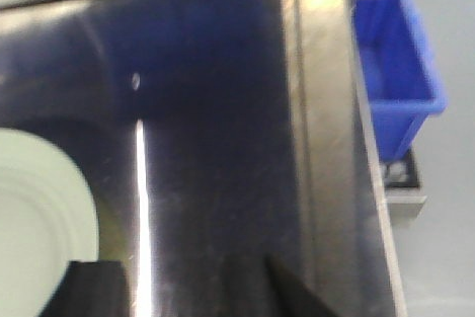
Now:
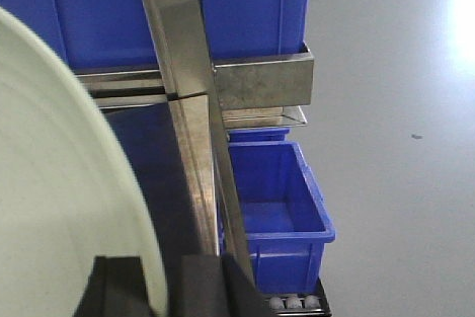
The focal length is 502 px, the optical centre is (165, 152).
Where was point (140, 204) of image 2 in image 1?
moved
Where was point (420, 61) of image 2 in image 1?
out of view
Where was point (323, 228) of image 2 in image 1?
[430, 96]
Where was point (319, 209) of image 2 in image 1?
[426, 69]
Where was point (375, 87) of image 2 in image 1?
out of view
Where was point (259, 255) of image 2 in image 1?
hidden
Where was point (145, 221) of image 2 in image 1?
moved
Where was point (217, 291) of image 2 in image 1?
on the gripper
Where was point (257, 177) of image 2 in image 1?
hidden
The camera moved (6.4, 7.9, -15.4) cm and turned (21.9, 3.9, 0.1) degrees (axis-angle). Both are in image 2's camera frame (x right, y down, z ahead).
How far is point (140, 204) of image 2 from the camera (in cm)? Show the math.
Same point in image 1: it moved, so can't triangulate
Estimated depth: about 12.0 cm
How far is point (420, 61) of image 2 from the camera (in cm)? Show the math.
Same point in image 1: out of view, so can't triangulate
Estimated depth: about 214.6 cm
